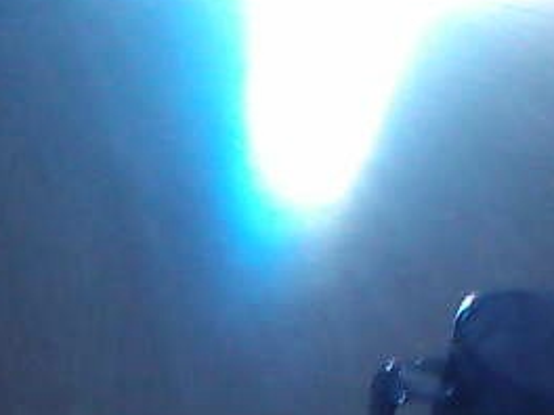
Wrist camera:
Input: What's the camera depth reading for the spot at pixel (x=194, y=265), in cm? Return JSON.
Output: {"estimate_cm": 54.3}
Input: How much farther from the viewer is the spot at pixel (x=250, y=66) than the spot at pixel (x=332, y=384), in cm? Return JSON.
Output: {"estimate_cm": 42.4}
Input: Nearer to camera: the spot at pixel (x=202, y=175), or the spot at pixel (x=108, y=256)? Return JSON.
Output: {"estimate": "spot at pixel (x=108, y=256)"}
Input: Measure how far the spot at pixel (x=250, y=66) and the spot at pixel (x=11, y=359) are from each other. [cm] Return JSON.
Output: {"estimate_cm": 49.4}
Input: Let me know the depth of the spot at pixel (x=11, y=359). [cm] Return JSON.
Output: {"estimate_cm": 44.1}
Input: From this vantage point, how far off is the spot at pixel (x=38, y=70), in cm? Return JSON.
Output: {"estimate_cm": 78.5}
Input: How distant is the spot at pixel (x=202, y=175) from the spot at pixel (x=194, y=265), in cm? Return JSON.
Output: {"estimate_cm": 12.4}
